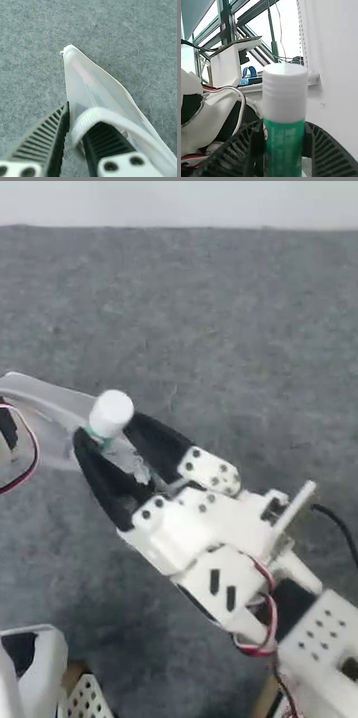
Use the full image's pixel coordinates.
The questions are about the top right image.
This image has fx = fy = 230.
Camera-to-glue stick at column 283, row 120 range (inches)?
Roughly 4.5 inches

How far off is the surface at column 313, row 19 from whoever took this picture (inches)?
Roughly 26.3 inches

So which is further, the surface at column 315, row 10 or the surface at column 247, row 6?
The surface at column 247, row 6

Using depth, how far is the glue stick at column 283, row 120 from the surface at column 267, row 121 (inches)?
Roughly 0.4 inches

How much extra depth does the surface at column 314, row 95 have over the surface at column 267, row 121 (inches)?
Roughly 22.6 inches

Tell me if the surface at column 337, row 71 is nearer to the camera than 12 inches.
Nope

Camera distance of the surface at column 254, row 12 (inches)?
Roughly 59.5 inches

